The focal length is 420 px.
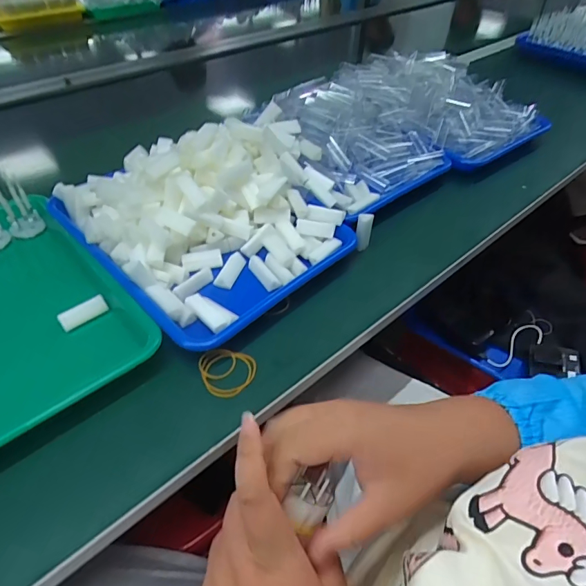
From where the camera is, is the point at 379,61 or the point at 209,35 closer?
the point at 379,61

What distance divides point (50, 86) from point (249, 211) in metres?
0.709

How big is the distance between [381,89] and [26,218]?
0.518m

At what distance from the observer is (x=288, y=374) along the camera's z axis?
40.4cm

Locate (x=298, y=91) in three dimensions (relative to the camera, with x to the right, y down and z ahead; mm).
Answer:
(10, -336, 695)

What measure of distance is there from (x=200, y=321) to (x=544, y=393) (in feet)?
1.027

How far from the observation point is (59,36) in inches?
44.45

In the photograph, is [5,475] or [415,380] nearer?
[5,475]

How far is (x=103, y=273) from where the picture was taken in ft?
1.451

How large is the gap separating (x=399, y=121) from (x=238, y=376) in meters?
0.482

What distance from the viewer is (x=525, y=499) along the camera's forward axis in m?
0.228

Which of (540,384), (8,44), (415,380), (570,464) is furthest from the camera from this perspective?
(8,44)

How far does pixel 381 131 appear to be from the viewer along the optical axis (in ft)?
2.026

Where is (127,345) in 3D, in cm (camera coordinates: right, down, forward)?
(-16.0, 5.1, 40.3)

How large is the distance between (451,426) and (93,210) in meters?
0.453

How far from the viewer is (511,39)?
100.6cm

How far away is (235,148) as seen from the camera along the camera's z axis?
1.687 feet

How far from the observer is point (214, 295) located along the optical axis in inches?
17.63

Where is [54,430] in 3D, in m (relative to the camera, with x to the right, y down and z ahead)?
(-0.201, 0.116, 0.350)

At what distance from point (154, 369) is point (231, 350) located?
7.3 centimetres

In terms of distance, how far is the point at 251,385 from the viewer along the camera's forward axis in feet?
1.257

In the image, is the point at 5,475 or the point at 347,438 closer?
the point at 347,438

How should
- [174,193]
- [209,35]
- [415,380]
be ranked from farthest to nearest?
[209,35]
[415,380]
[174,193]
